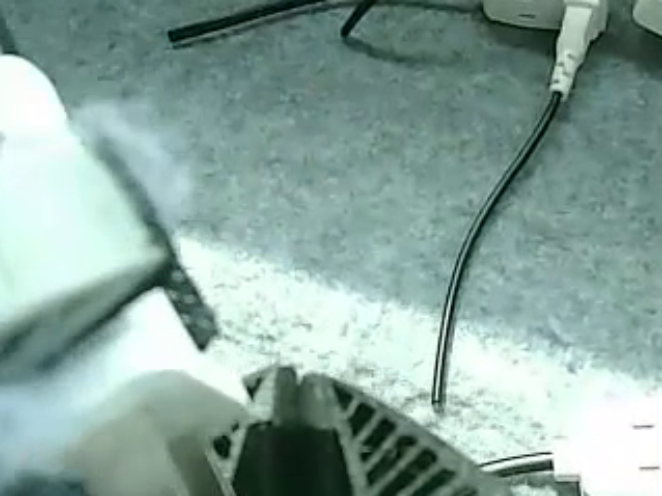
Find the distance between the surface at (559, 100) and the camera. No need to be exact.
34 centimeters.
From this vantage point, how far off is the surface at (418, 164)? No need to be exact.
35 centimeters.
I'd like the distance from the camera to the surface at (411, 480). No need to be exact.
11 centimeters.
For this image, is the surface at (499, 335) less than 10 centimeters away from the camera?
Nope.
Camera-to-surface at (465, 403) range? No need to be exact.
30 centimeters.
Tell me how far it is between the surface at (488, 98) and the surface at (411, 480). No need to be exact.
27 centimeters.
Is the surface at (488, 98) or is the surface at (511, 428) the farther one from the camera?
The surface at (488, 98).
